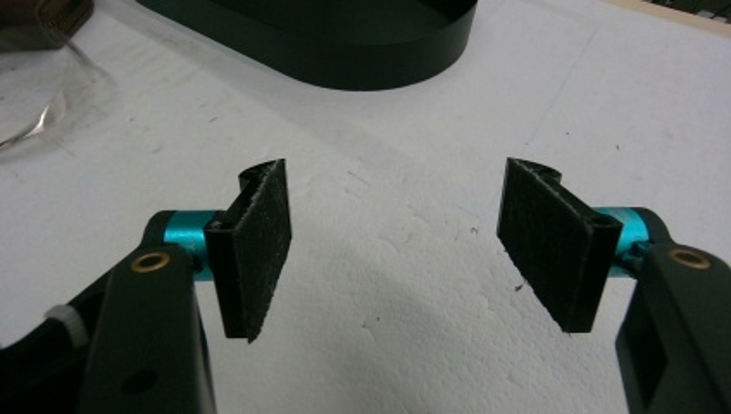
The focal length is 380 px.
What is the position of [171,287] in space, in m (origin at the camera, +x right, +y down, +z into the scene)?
(-0.033, 0.014, 0.064)

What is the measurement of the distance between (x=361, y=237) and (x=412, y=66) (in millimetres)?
111

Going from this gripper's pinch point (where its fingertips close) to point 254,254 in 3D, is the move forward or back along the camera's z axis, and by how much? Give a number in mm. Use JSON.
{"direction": "back", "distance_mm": 31}

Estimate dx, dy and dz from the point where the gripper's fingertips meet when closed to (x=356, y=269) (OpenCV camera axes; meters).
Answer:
(-0.012, 0.019, 0.038)

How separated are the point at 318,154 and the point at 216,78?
9.2 centimetres

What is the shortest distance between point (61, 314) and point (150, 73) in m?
0.207

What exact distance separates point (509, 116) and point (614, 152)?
56mm

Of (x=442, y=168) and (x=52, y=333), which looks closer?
(x=52, y=333)

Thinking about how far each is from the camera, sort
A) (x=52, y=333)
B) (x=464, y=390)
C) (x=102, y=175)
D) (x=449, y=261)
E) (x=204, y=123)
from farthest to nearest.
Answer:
1. (x=204, y=123)
2. (x=102, y=175)
3. (x=449, y=261)
4. (x=464, y=390)
5. (x=52, y=333)

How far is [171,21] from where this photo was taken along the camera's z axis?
0.265 metres

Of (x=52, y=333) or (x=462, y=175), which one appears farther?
(x=462, y=175)

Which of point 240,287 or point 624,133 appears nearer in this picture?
point 240,287

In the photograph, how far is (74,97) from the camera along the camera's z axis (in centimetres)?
21.2

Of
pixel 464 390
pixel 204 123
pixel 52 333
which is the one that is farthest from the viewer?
pixel 204 123

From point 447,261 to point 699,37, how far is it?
0.269 m

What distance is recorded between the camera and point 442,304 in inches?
5.59

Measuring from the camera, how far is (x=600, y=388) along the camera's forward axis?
0.409 feet

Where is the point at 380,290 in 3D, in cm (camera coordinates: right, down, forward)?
(0.6, 3.2, 14.5)

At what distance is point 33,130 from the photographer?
0.196m

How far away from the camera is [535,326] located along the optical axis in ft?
0.450

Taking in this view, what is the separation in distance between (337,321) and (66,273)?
110 mm

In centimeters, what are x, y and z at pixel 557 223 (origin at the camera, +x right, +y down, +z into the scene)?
(4.3, 0.4, 8.2)

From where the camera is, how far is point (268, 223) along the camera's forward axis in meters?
0.091

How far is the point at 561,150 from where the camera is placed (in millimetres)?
193

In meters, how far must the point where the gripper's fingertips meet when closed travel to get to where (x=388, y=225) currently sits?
0.051

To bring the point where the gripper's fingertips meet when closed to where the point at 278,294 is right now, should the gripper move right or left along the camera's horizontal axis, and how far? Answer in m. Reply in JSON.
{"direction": "left", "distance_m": 0.042}

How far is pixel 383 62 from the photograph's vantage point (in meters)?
0.205
